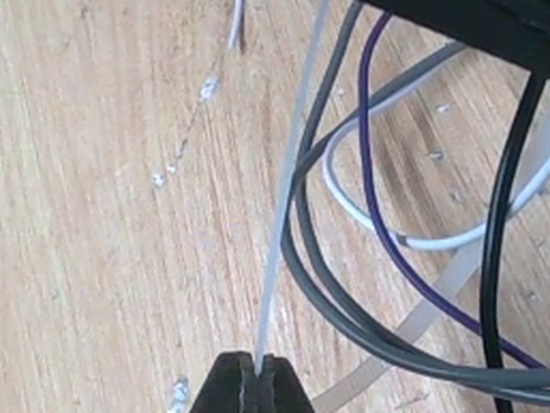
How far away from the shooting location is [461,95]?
192 mm

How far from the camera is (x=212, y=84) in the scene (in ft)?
0.782

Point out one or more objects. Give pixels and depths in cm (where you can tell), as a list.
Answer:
- pale flat strip (418, 324): 18.4 cm
- strap (300, 120)

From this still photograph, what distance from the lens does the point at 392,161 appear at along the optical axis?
0.199 meters

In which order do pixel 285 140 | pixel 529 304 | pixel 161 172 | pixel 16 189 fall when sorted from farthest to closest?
pixel 16 189
pixel 161 172
pixel 285 140
pixel 529 304

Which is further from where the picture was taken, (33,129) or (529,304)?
(33,129)

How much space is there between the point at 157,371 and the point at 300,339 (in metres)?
0.047

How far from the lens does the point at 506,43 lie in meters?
0.094

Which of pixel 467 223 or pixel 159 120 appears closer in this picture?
pixel 467 223

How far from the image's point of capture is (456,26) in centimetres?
9.2

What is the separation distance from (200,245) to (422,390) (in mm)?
76

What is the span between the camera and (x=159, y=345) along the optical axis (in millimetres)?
227

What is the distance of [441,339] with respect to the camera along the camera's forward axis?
0.591 feet

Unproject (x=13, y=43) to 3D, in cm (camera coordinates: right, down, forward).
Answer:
(-9.1, -5.6, 29.9)

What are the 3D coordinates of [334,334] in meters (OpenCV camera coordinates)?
(0.014, 0.030, 0.196)

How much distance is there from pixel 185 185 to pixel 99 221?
34 mm

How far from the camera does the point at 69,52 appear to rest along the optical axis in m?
0.279

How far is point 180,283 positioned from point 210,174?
3.1cm
